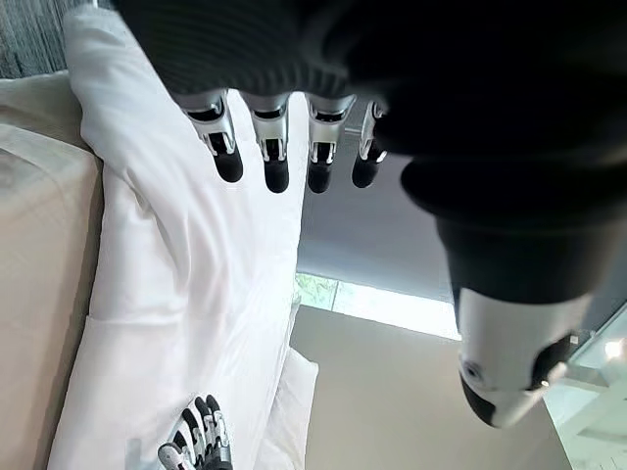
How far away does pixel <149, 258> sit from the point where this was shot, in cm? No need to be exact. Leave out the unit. 29
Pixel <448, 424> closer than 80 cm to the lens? no
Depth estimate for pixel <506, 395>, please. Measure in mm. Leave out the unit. 105
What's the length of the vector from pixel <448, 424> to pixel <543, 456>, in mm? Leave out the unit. 465
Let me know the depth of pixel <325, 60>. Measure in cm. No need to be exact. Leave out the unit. 6
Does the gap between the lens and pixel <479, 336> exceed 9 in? no
